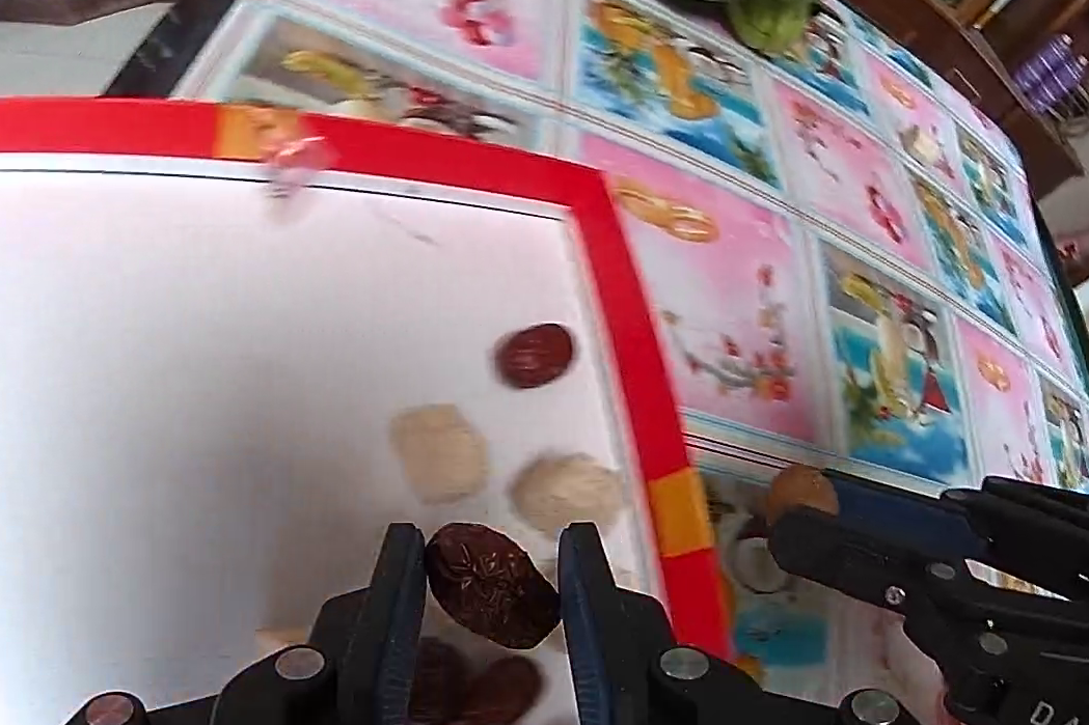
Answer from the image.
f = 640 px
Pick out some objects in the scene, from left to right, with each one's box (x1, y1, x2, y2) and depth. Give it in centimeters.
beige dried fruit piece: [389, 403, 489, 504], 16.0 cm
beige dried fruit piece: [510, 453, 626, 536], 18.2 cm

